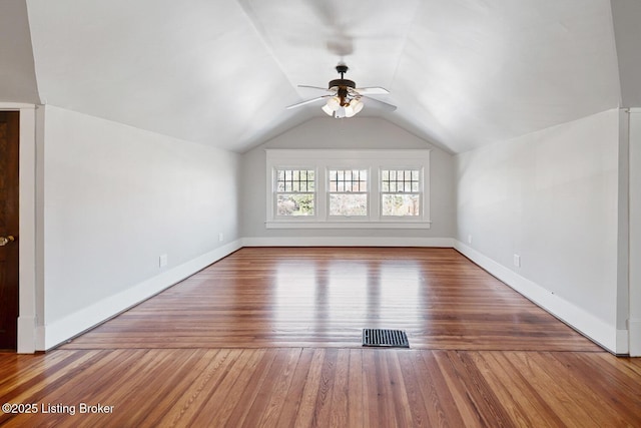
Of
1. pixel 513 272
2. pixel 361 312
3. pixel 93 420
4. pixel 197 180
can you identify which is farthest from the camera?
pixel 197 180

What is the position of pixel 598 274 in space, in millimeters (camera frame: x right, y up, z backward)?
(2186, -473, -2877)

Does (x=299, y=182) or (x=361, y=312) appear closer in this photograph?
(x=361, y=312)

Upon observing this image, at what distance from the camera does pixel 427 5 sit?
2879mm

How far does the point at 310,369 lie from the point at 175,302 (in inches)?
84.9

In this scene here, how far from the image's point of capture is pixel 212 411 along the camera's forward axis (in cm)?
202

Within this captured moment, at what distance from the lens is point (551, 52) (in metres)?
2.52

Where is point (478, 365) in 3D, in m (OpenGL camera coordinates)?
(1.09, -1.04, -2.53)

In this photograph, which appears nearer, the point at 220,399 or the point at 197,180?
the point at 220,399

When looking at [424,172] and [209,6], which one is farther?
[424,172]

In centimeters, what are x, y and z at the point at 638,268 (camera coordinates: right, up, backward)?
(231, -39, -266)

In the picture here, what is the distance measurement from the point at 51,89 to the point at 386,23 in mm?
2764

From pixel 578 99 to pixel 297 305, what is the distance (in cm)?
310

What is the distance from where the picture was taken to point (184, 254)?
507 cm

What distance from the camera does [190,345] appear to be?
9.47 ft

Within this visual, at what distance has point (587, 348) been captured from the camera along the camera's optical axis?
110 inches

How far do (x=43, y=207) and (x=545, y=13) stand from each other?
366 cm

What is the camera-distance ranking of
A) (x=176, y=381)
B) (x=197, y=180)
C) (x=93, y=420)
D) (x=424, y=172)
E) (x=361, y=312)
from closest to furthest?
(x=93, y=420) < (x=176, y=381) < (x=361, y=312) < (x=197, y=180) < (x=424, y=172)

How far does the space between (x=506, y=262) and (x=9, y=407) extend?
4997mm

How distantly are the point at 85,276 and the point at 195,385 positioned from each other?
1.59m

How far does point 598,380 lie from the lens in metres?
2.32

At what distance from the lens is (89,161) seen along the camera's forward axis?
10.5ft

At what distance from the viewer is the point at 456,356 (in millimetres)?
2672
